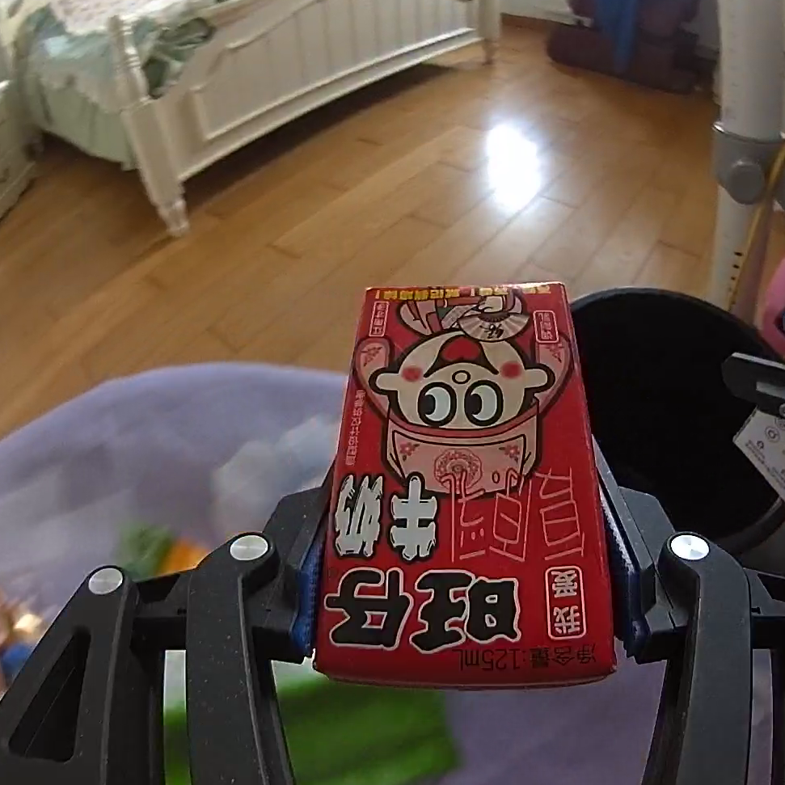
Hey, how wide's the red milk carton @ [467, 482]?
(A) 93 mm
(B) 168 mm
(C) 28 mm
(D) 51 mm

(D) 51 mm

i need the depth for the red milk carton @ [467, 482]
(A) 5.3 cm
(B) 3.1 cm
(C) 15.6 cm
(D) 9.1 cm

(D) 9.1 cm

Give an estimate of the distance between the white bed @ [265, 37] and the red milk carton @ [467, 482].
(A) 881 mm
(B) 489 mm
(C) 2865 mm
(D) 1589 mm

(D) 1589 mm

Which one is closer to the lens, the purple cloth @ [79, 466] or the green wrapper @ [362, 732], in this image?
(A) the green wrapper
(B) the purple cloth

(A) the green wrapper

